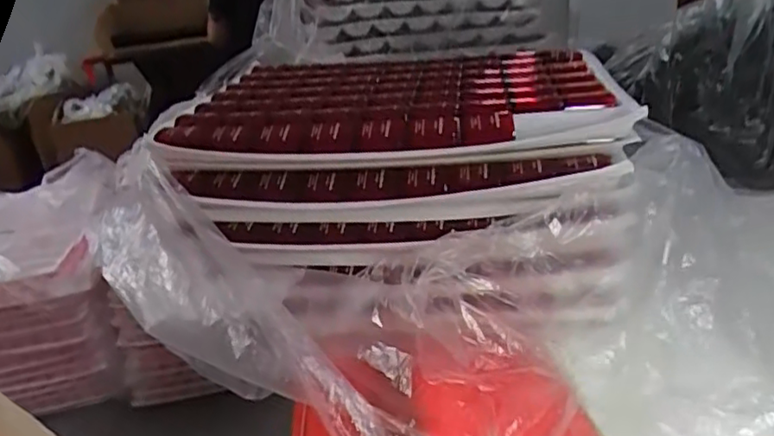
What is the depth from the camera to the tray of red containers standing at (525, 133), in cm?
59.7
